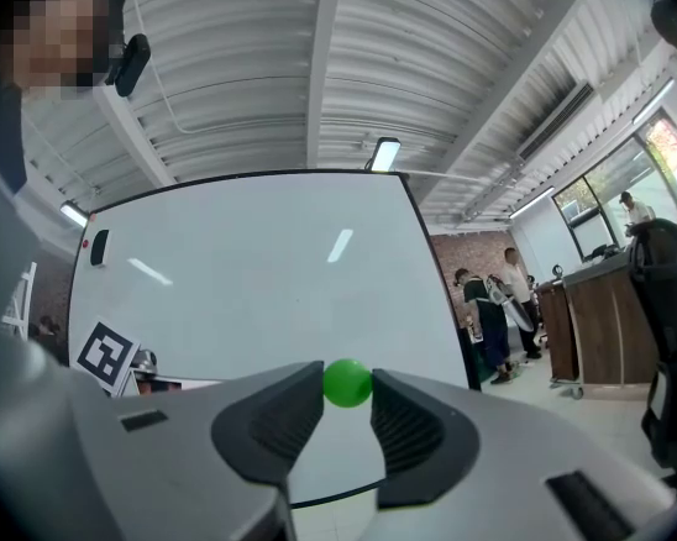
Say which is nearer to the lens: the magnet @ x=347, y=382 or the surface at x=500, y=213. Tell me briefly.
It's the magnet @ x=347, y=382.

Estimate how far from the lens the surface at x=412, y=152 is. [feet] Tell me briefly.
6.4 ft from the camera.

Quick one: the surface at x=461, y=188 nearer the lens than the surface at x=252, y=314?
No

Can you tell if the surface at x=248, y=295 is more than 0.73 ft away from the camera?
Yes

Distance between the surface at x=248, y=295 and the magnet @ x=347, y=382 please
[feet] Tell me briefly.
Roughly 1.2 ft in a straight line.

